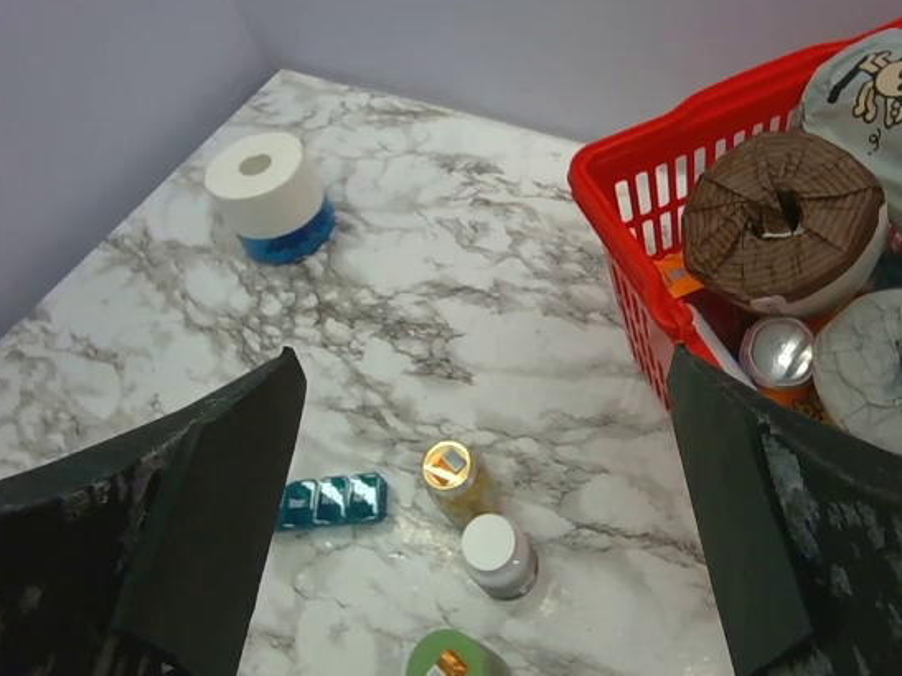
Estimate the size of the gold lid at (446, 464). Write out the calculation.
Actual size ≈ 3.7 cm
Edge pixels: (422, 464), (470, 464)
Size in pixels = 470 − 422 = 48 px
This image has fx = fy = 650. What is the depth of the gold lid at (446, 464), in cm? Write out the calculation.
Distance from the camera = focal length × actual size / size in pixels = 650 × 3.7 / 48 = 50.1 cm
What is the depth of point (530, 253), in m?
0.702
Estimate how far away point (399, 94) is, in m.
0.903
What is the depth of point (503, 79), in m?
0.778
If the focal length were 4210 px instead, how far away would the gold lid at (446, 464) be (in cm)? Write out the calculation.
Distance from the camera = focal length × actual size / size in pixels = 4210 × 3.7 / 48 = 324.5 cm
